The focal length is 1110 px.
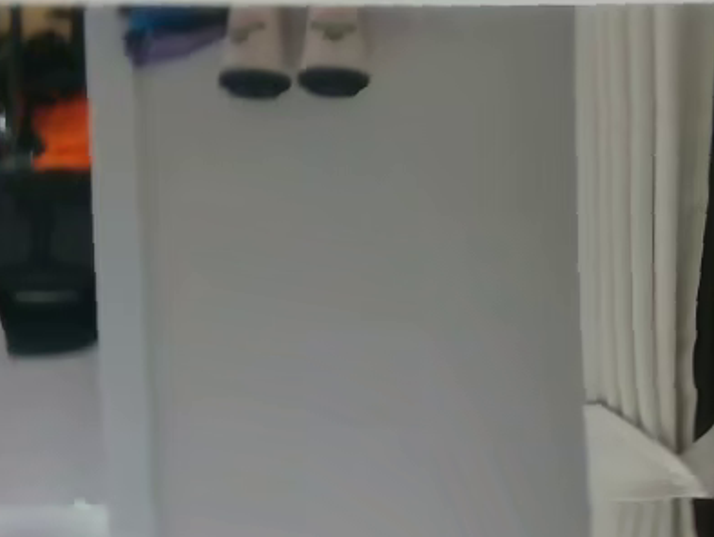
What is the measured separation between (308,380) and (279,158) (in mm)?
316

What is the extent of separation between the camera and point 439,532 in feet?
5.180

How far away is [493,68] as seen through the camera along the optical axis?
1.522 meters

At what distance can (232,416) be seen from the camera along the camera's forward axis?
5.283ft

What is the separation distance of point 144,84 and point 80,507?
2753mm

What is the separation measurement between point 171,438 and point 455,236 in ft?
1.661

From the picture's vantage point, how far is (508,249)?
5.040 feet

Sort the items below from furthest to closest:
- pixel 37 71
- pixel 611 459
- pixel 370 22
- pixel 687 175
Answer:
pixel 37 71 > pixel 370 22 > pixel 611 459 > pixel 687 175

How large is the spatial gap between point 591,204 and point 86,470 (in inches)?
117.86

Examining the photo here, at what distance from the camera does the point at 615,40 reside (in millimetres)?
1310

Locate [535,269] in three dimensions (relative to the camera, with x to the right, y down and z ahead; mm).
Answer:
(248, 1, 1532)

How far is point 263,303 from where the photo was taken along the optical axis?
5.224 feet

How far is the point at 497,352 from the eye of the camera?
1549mm

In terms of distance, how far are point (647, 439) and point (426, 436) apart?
0.341 m

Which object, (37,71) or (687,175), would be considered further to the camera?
(37,71)

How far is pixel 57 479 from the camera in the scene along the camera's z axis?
4.031 metres

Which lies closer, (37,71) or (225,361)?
(225,361)

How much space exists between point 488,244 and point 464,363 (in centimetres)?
17.3

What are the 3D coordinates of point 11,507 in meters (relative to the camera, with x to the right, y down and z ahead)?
(-1.228, 0.856, 4.061)

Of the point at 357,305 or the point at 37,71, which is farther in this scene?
the point at 37,71

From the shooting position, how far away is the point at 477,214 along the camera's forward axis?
1540 mm

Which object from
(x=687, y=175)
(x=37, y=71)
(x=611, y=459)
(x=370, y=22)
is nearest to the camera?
(x=687, y=175)

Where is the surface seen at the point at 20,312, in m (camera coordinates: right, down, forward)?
(-1.091, 0.148, 3.725)
